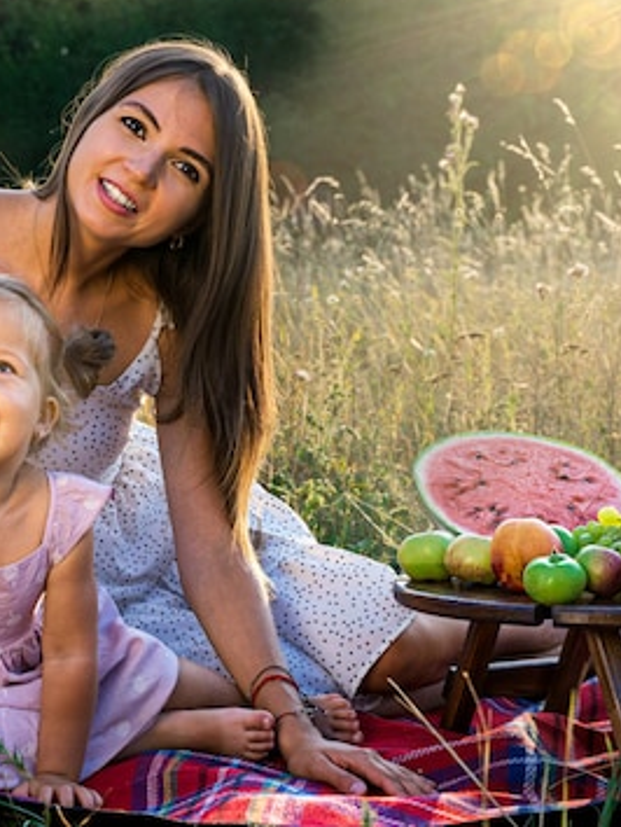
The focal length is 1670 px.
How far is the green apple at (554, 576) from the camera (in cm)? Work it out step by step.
Endpoints: (522, 580), (586, 580)
True size ≈ 12.4 cm
Size in pixels = 586 - 522 = 64 px
Distance from the camera = focal length · true size / size in pixels = 1670 · 12.4 / 64 = 323.6 cm
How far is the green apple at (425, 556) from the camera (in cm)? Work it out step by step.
Endpoints: (396, 555), (446, 555)
True size ≈ 10.8 cm
Size in pixels = 446 - 396 = 50 px
Distance from the camera = focal length · true size / size in pixels = 1670 · 10.8 / 50 = 360.7 cm
